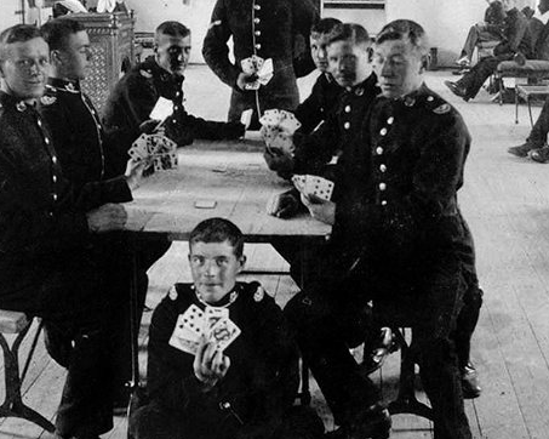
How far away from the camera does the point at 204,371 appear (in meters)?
2.88

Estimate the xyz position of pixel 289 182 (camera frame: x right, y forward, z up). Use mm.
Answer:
(57, 3946, 144)

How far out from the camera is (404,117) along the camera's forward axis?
337 cm

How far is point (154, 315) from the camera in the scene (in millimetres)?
3052

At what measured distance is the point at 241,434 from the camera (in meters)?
2.92

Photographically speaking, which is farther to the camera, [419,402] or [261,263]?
[261,263]

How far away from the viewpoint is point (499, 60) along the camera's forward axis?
11900 mm

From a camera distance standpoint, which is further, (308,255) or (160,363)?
(308,255)

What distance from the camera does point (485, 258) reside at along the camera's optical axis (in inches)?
225

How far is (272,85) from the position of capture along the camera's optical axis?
5417 millimetres

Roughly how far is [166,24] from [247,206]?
1.48 meters

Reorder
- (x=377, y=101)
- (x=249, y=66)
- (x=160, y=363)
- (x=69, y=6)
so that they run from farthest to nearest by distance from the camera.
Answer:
(x=69, y=6)
(x=249, y=66)
(x=377, y=101)
(x=160, y=363)

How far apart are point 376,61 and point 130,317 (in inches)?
48.6

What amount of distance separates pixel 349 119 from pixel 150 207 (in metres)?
0.84

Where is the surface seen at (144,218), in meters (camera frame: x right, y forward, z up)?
(-0.44, 3.39, 0.00)

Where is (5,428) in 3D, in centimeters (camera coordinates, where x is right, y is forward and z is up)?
(-94, 352, -73)

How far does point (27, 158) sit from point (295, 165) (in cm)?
114

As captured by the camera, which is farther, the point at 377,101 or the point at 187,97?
the point at 187,97

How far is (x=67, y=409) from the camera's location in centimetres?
327

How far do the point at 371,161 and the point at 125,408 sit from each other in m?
1.27

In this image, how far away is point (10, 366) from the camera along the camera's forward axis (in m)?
3.39

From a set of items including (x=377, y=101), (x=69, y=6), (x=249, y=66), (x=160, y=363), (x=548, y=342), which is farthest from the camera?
(x=69, y=6)

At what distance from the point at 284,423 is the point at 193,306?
0.44m
